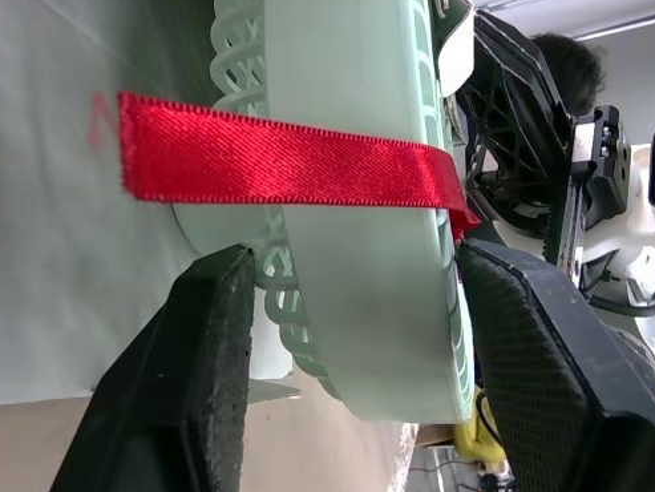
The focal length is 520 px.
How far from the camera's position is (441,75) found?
106 mm

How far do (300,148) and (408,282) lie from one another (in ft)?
0.101

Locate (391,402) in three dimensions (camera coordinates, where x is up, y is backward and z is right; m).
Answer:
(-0.031, -0.105, 0.013)

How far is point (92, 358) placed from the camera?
0.116 meters

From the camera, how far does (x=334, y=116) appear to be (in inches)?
3.45

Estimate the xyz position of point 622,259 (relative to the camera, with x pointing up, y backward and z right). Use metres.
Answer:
(-0.006, -0.229, 0.131)

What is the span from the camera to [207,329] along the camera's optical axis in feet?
0.251

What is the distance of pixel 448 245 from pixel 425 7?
4.4 centimetres

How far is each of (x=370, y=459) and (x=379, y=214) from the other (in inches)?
10.16

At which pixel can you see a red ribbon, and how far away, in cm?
[277, 164], 7.2 cm

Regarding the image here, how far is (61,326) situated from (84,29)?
0.075 metres

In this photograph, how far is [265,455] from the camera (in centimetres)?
18.8

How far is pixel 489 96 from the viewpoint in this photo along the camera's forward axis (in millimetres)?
177

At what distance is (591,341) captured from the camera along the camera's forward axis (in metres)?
0.064

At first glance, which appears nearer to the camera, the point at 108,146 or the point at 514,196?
the point at 108,146

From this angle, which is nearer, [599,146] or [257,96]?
[257,96]

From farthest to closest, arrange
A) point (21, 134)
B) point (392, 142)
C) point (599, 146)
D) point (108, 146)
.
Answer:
point (599, 146) > point (108, 146) > point (21, 134) > point (392, 142)

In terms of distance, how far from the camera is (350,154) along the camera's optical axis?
0.260ft
